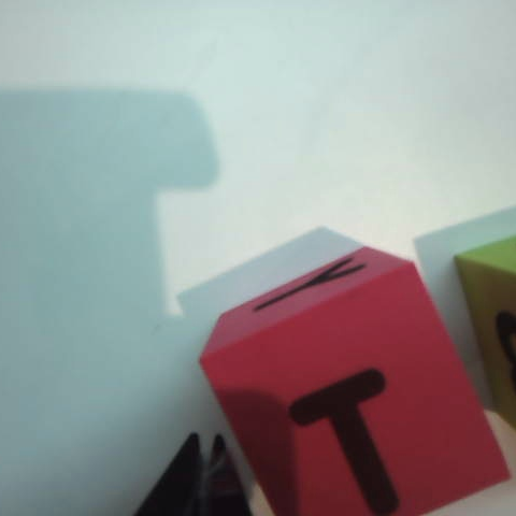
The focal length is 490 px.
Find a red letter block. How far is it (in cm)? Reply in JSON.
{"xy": [334, 371], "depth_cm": 10.3}
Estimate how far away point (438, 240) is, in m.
0.15
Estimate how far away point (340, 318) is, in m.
0.10
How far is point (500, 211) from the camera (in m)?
0.15
